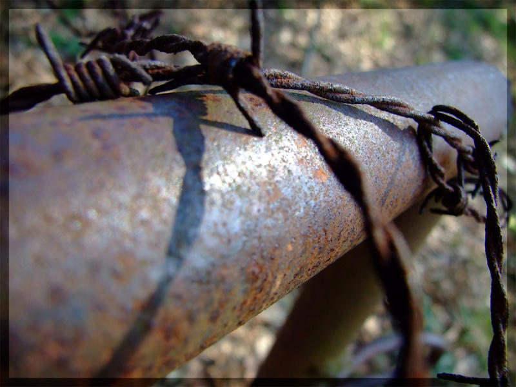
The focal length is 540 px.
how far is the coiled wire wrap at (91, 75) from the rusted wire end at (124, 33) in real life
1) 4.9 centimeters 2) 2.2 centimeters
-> 1) 4.9 centimeters
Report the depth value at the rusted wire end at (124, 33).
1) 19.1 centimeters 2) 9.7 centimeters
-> 1) 19.1 centimeters
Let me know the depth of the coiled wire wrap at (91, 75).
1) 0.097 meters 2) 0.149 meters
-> 2) 0.149 meters
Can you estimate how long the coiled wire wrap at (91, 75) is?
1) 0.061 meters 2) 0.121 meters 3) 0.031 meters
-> 3) 0.031 meters
